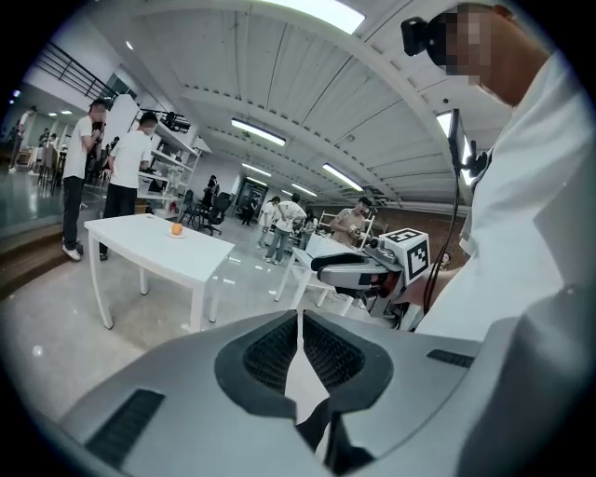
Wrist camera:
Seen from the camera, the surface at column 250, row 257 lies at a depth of 11.0 feet.
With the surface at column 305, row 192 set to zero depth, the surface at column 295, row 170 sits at -3.6 feet.
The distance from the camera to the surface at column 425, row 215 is 9.8 feet.
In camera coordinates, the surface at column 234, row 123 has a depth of 8.2 feet.
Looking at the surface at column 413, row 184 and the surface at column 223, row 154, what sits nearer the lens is the surface at column 413, row 184.
